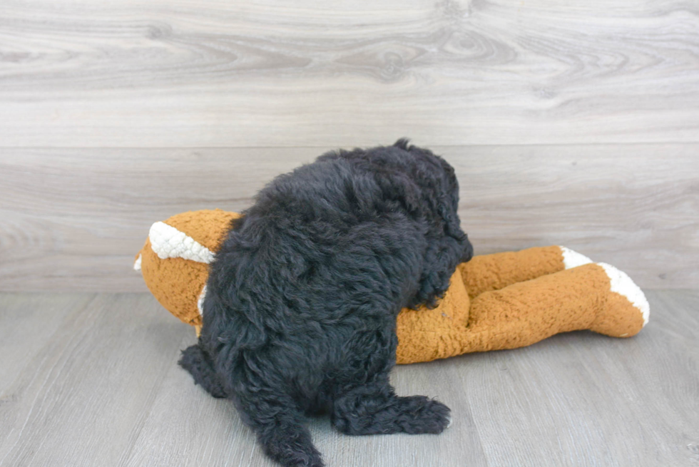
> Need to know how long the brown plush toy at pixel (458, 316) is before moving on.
56 centimeters.
